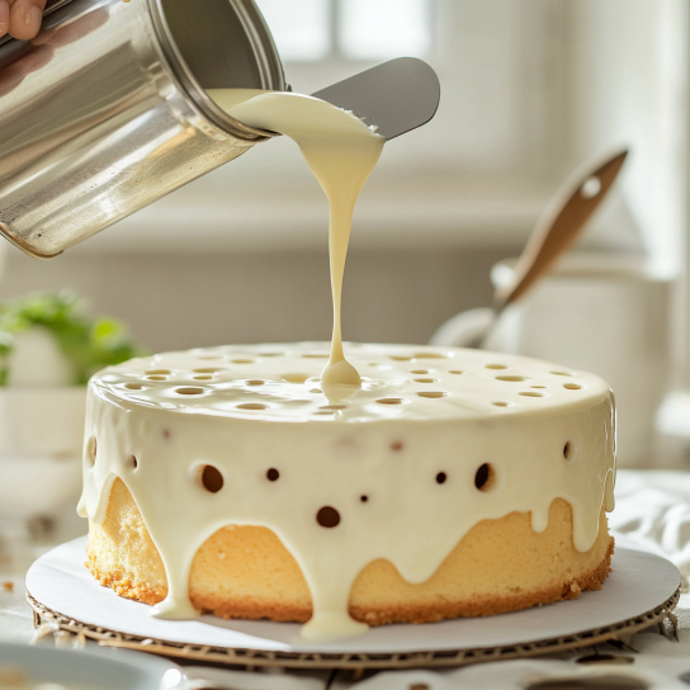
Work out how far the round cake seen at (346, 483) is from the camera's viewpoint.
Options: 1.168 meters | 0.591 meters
0.591 meters
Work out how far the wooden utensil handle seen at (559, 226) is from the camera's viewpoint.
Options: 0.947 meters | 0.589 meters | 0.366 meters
0.947 meters
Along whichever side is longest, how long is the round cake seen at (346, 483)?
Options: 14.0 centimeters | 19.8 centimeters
19.8 centimeters
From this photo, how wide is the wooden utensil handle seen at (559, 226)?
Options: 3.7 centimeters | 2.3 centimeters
2.3 centimeters
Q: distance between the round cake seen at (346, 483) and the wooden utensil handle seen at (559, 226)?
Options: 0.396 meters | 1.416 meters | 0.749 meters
0.396 meters
